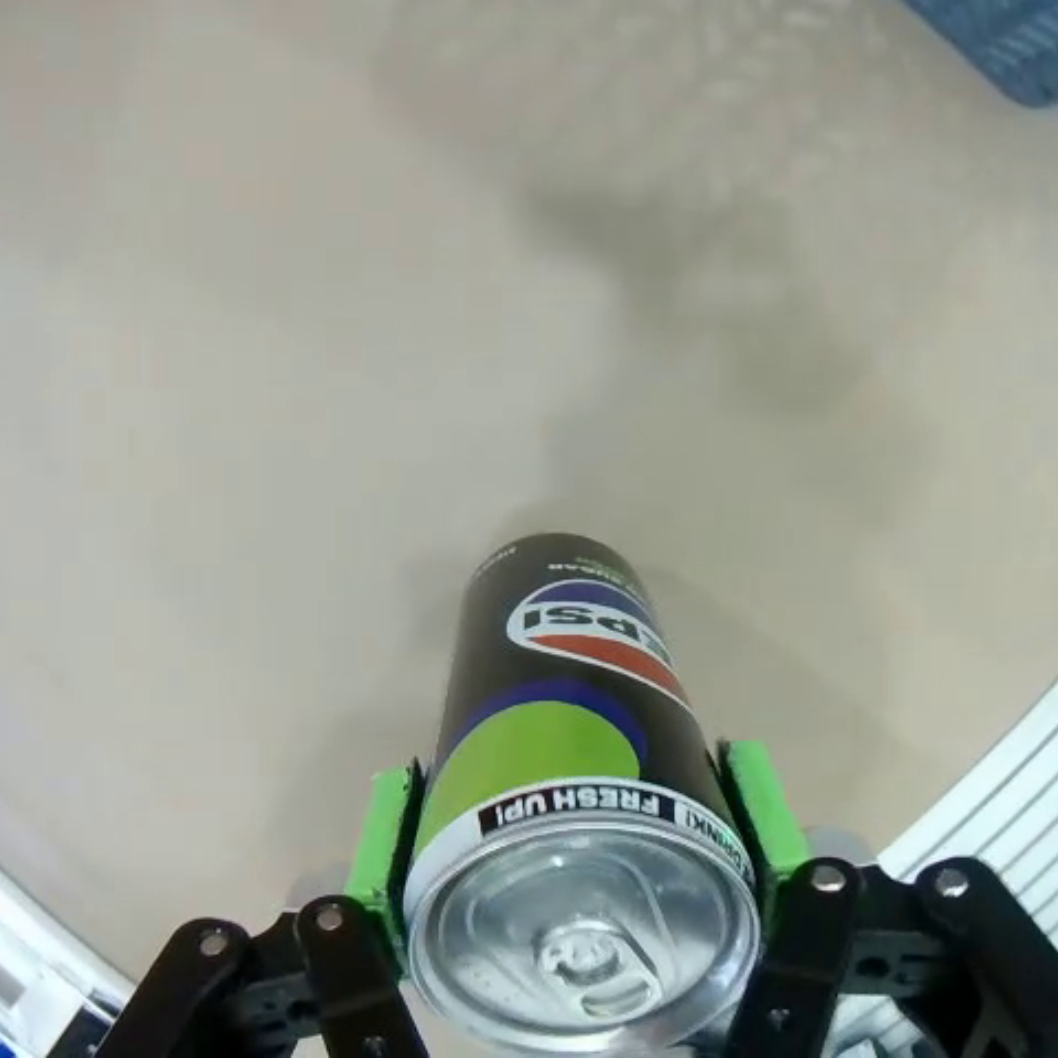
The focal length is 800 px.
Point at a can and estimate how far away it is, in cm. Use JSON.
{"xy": [578, 904], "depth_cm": 10.7}
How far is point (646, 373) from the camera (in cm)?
24.5
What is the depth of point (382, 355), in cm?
24.7
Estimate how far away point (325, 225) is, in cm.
23.6
